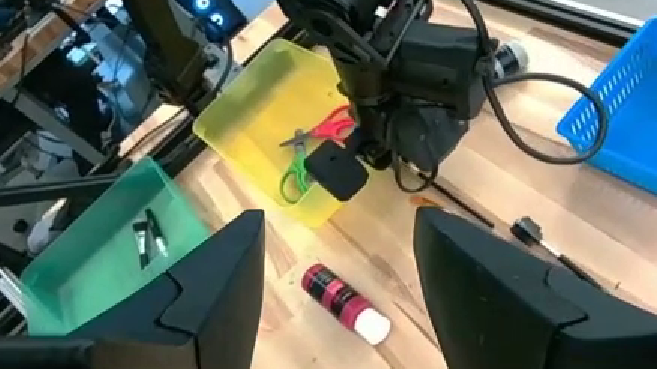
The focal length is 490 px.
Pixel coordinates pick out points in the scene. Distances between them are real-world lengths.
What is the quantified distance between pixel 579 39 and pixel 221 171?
1.613 ft

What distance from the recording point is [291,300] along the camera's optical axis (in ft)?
1.791

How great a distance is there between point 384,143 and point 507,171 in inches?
5.41

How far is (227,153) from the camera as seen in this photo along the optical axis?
2.352 feet

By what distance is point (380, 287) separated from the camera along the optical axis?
0.507 metres

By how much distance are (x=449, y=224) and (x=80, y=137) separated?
184.3 centimetres

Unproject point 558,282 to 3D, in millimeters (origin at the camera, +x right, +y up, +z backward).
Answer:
(34, -14, -75)

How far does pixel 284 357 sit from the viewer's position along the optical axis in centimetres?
51.4

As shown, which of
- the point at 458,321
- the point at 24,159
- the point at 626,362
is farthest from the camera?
the point at 24,159

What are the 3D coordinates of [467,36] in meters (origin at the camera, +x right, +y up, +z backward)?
(0.101, 0.108, -0.355)

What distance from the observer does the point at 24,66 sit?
57.76 inches

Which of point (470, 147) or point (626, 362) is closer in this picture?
point (626, 362)

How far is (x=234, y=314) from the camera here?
0.252 feet

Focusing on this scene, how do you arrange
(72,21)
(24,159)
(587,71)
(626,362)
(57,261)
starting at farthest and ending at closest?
(24,159) > (72,21) > (57,261) > (587,71) > (626,362)

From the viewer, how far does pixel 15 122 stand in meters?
1.661

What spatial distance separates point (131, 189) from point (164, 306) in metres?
0.700

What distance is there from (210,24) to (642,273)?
88.20 inches

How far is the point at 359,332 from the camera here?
18.46 inches

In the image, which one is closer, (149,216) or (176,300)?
(176,300)

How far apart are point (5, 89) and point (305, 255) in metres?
1.404

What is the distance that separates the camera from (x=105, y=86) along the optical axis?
2185 mm

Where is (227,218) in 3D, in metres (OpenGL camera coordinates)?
(-0.137, -0.045, -0.657)

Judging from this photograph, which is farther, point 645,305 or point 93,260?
point 93,260
